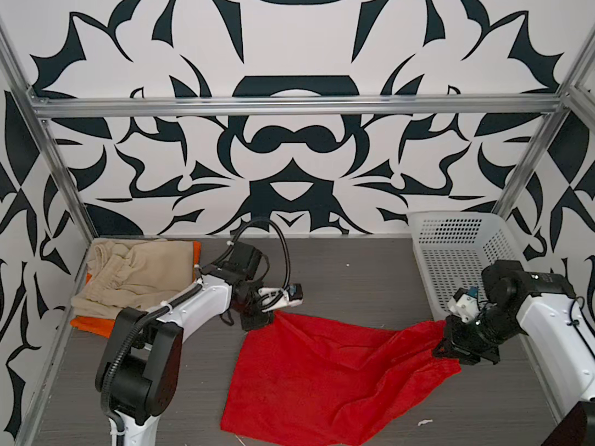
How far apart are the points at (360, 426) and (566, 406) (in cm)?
40.5
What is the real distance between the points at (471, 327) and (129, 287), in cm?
77.5
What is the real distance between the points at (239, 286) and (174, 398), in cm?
23.5
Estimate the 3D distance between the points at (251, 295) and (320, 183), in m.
0.453
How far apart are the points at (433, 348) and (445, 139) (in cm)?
55.2
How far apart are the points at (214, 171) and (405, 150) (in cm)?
50.5
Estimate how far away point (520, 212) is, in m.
1.152
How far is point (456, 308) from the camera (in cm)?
80.3
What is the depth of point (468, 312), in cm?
78.8
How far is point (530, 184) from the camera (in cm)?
110.3
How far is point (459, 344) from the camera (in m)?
0.726
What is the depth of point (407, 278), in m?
1.094
